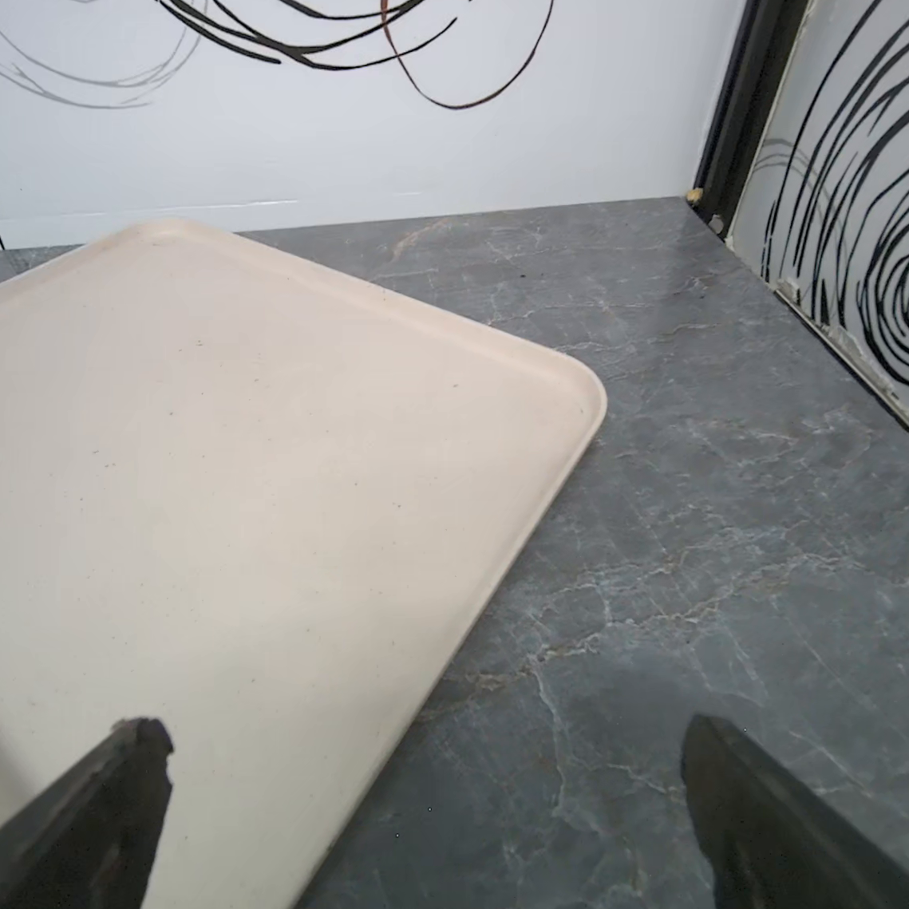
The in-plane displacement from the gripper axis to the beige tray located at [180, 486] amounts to 10.9 cm to the left and 4.0 cm down.
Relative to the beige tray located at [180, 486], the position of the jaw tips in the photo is lower.
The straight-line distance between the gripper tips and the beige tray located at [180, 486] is 18.8 cm.
